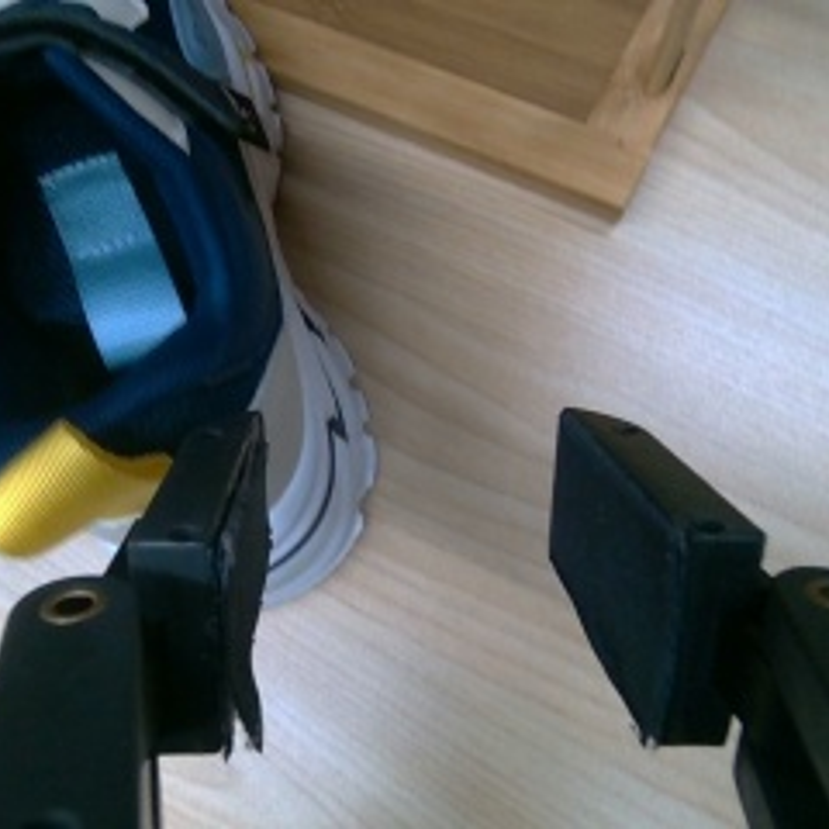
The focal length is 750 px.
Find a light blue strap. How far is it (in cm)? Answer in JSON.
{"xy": [122, 271], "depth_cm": 16.9}
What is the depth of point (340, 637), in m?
0.203
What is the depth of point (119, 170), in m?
0.178
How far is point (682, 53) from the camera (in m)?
0.212
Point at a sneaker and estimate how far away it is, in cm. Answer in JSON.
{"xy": [70, 181], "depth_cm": 17.7}
